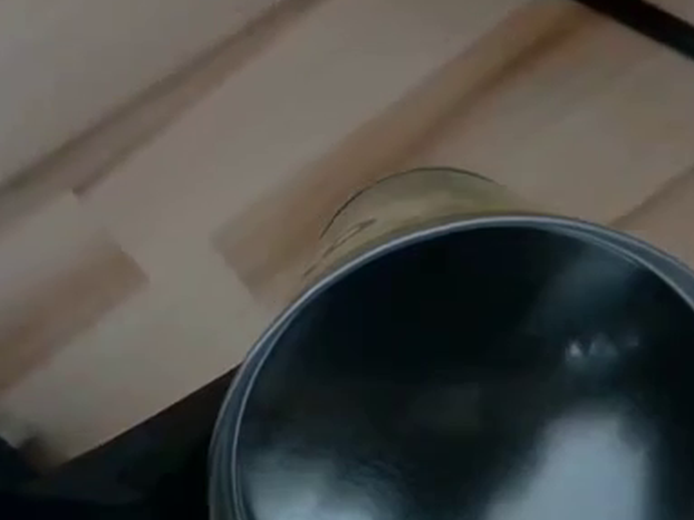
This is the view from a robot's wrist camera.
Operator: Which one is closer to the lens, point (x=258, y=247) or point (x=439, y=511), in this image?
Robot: Point (x=439, y=511).
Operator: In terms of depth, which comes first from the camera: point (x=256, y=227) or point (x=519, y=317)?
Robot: Point (x=519, y=317).
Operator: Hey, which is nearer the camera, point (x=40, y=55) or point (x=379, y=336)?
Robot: Point (x=379, y=336).
